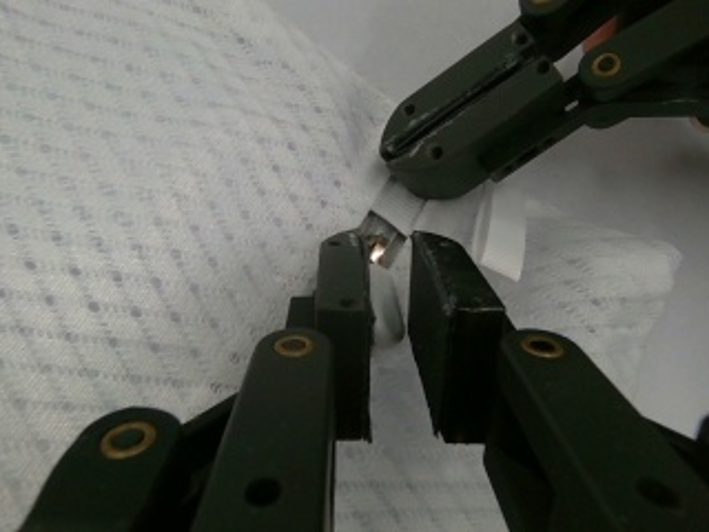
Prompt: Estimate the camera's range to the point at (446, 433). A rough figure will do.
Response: The point at (446, 433) sits about 7 centimeters away.

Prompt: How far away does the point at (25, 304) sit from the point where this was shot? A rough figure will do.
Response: Close to 9 centimeters.

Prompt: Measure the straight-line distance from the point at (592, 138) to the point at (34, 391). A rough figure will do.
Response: My estimate is 18 centimeters.

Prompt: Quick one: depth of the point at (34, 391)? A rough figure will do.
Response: It's 8 centimeters away.

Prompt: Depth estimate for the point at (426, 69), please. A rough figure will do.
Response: 15 centimeters or so.

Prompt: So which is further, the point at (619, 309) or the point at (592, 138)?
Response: The point at (592, 138).

